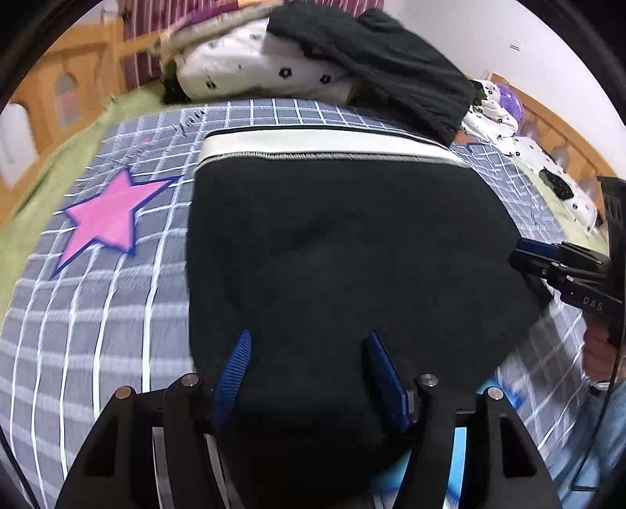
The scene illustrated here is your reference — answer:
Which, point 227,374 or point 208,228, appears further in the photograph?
point 208,228

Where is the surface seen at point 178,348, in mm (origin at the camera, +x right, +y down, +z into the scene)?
(-83, 48, 132)

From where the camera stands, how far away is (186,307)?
0.150 meters

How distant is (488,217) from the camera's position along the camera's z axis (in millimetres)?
188

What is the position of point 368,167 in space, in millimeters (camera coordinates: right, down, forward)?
(53, -93, 195)

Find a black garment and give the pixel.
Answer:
[384, 67]

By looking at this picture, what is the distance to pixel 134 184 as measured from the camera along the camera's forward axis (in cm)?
22.3

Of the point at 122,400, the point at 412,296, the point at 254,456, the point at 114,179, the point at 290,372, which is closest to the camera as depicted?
the point at 122,400

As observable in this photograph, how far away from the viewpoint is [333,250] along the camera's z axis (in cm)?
14.7

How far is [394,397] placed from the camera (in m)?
0.073

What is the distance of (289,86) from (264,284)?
488mm

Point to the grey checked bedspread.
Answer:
[98, 313]

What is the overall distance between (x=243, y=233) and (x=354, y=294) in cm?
7.7

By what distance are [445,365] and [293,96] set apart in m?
0.563

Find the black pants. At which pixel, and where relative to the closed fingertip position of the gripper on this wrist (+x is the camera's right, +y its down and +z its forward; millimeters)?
[344, 251], offset (22, -48, 18)

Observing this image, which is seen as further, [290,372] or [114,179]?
[114,179]

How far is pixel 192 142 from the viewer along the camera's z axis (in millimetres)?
291

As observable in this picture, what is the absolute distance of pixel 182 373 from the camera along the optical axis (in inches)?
4.84

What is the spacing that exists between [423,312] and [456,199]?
0.433ft

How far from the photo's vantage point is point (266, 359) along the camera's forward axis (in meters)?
0.109
